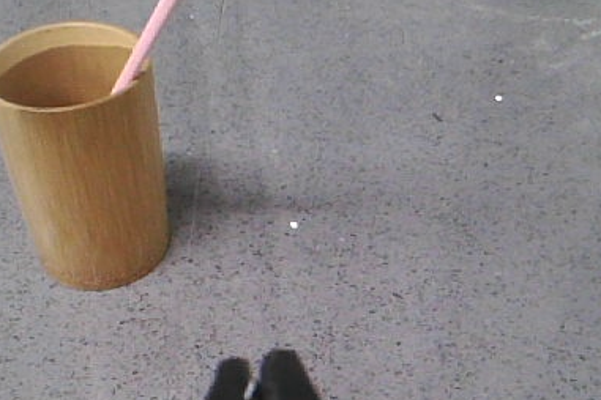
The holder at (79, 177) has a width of 3 inches.
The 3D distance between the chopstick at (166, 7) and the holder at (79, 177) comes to 4 inches.
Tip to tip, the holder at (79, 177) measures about 6 inches.
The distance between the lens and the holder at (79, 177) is 15 inches.
